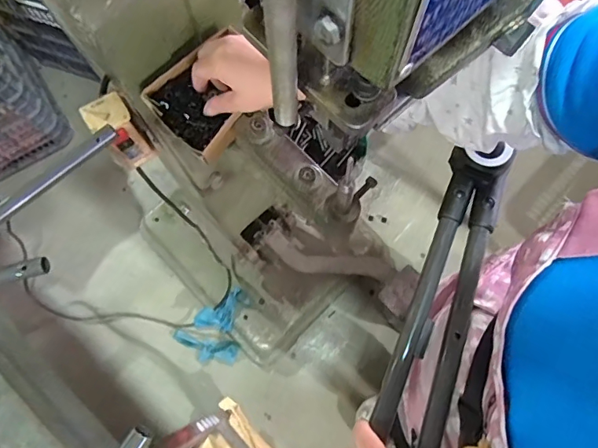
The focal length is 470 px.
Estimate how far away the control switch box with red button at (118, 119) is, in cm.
60.5
